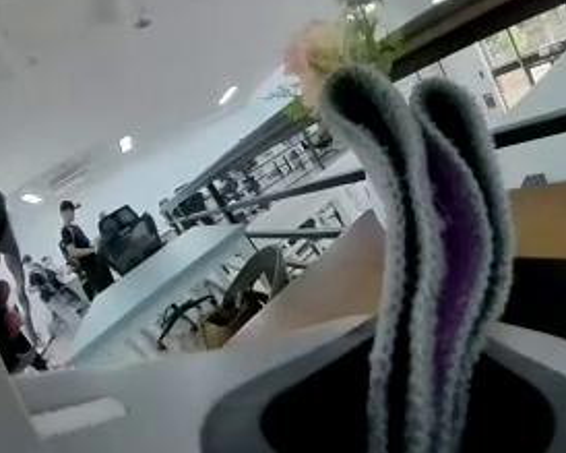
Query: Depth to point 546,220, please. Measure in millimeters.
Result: 271 mm
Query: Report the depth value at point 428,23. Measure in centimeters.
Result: 38.7 cm
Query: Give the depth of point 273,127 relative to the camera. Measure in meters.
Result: 0.979 m
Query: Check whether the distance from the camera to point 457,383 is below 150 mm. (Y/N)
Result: Y
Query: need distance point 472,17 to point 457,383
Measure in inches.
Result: 18.7 in
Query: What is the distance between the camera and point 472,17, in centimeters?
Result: 32.6 cm
